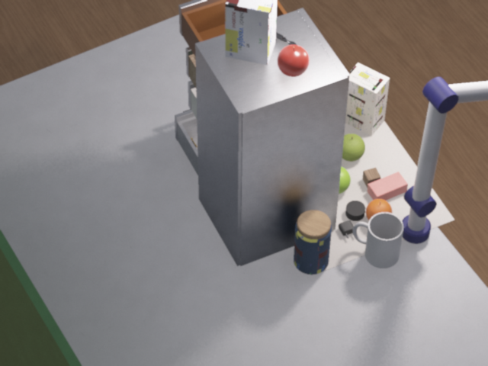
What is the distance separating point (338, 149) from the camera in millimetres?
3421

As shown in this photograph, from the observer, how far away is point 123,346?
136.02 inches

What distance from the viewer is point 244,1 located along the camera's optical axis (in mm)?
3154

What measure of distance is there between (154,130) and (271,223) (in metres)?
0.502

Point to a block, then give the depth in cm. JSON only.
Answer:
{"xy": [370, 176], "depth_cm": 372.8}

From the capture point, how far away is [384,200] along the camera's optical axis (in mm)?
3655

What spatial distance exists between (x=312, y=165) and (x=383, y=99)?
453mm

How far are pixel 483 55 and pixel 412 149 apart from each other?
49.5cm

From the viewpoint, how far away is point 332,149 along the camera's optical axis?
134.22 inches

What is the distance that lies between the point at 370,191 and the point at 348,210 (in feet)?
0.273

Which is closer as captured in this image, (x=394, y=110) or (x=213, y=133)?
(x=213, y=133)

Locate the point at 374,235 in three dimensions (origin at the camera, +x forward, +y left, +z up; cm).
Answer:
(351.9, -30.2, -12.1)

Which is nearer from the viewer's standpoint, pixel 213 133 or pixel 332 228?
pixel 213 133

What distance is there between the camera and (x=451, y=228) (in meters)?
4.685

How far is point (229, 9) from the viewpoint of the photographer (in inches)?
124.36

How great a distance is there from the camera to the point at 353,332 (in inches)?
137.20

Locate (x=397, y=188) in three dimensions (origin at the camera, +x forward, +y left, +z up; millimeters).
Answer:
(3710, -374, -14)

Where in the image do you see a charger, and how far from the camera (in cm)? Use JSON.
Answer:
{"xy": [346, 228], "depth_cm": 364.5}

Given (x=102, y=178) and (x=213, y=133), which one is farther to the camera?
(x=102, y=178)
